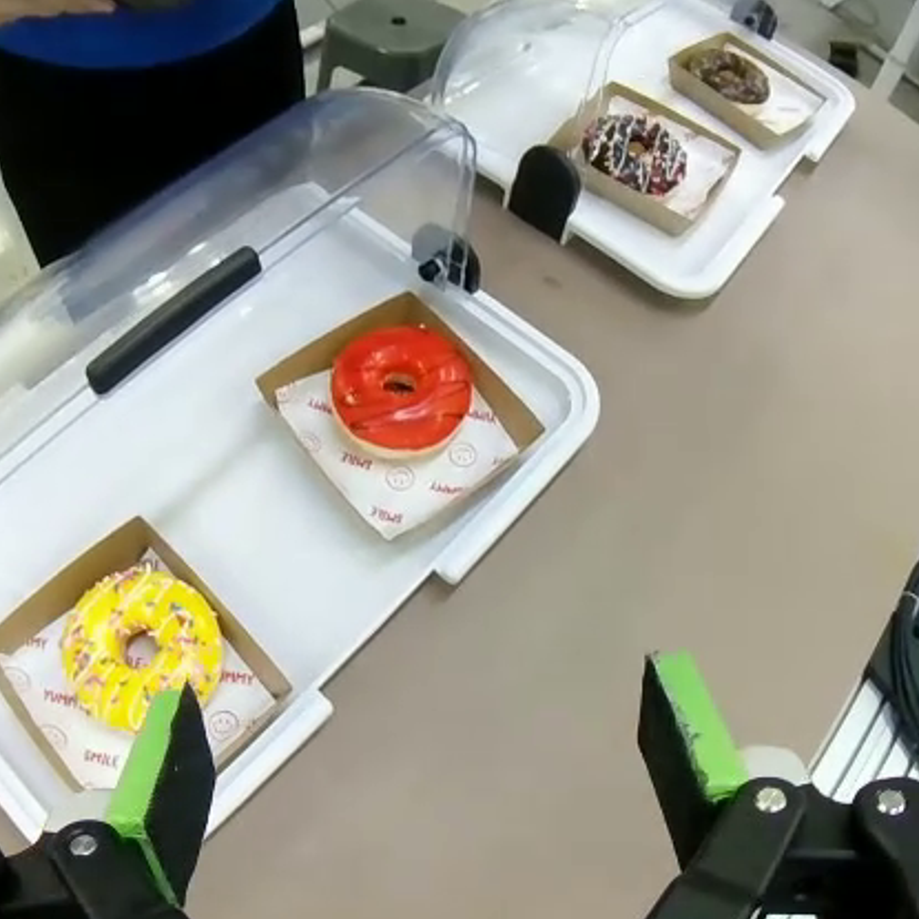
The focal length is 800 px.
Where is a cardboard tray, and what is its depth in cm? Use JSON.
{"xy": [120, 545], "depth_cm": 45.6}
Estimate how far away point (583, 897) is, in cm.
39.6
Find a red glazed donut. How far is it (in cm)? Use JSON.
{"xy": [401, 379], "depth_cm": 53.1}
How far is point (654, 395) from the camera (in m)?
0.56
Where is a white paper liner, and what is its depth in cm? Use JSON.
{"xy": [397, 494], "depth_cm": 50.1}
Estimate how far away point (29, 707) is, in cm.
42.5
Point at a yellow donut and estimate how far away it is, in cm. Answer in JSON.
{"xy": [140, 601], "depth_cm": 42.8}
